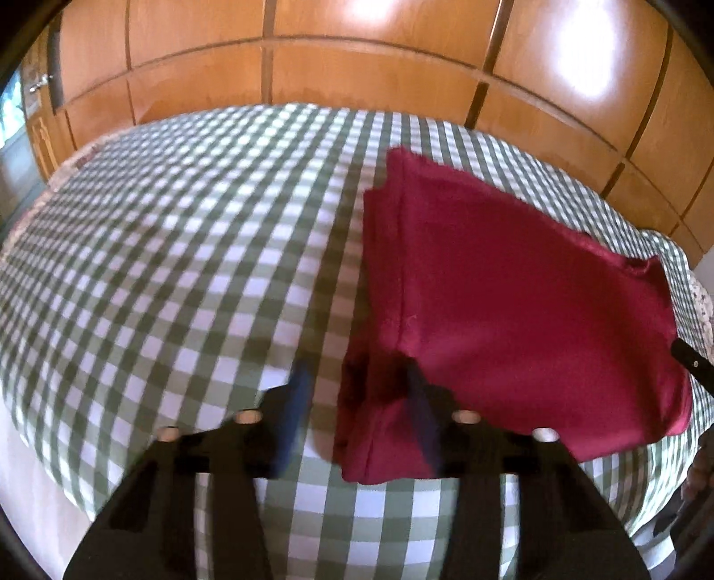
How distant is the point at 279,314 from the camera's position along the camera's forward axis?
0.170 meters

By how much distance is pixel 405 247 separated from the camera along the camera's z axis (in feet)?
0.549

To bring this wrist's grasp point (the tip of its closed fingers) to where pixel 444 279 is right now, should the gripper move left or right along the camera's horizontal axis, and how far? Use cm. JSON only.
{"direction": "right", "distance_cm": 5.6}

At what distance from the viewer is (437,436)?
0.069 meters

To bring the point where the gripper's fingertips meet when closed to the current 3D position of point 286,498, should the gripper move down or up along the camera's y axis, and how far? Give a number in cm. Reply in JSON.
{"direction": "down", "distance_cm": 6.6}

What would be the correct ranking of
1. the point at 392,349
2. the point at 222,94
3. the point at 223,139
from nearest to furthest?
the point at 392,349
the point at 223,139
the point at 222,94

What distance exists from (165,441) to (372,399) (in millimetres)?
86

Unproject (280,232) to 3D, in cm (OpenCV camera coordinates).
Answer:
(-6.0, -5.3, 21.3)

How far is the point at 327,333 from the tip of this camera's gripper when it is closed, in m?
0.044

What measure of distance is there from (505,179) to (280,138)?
323mm

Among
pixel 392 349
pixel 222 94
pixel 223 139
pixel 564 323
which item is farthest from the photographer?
pixel 222 94

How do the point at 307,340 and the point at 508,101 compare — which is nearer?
the point at 307,340

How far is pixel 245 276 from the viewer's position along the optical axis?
0.604 feet

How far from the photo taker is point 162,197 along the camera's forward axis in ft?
0.746

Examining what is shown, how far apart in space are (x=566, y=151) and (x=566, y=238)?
379 millimetres

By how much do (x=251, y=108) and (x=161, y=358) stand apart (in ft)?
1.420

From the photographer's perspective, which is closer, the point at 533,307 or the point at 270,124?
the point at 533,307

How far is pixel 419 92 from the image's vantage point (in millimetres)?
389

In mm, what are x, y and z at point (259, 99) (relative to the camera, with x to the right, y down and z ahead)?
(-189, -394, 417)

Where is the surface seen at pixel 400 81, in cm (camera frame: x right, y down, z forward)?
(8.2, -39.0, 37.7)

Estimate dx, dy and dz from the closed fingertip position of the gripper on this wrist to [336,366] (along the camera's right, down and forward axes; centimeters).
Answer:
(-1.0, 0.5, 2.6)

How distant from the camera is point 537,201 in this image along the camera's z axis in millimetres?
315

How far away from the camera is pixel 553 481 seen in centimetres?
4.4

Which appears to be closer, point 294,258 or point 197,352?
point 197,352

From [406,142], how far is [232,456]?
1.324 feet

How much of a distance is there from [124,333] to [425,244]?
0.224 metres

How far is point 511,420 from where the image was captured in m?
0.119
